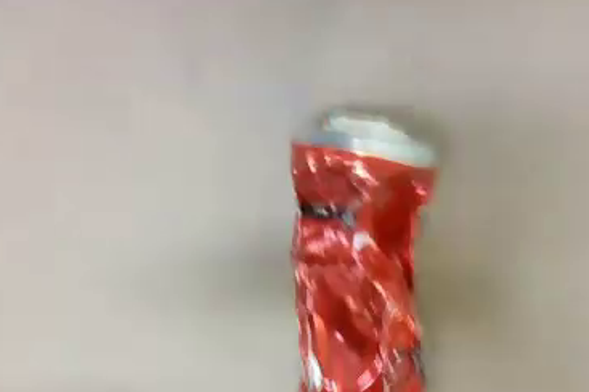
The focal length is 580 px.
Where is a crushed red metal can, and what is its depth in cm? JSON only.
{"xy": [361, 174], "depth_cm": 18.3}
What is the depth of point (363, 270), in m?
0.200
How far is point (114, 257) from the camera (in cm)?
25.6
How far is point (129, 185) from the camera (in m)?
0.245
